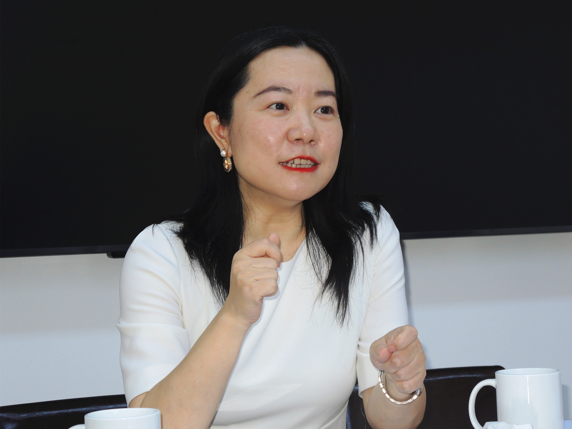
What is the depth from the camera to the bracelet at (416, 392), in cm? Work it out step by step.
Opposite edges: (378, 379), (422, 391)
Physical size across the view ~ 5.5 cm
Apparent size = sqrt((422 - 378)**2 + (391 - 379)**2) = 46 px
Focal length ~ 1570 px
Distance from the camera = focal length * physical size / apparent size = 1570 * 5.5 / 46 = 187.7 cm
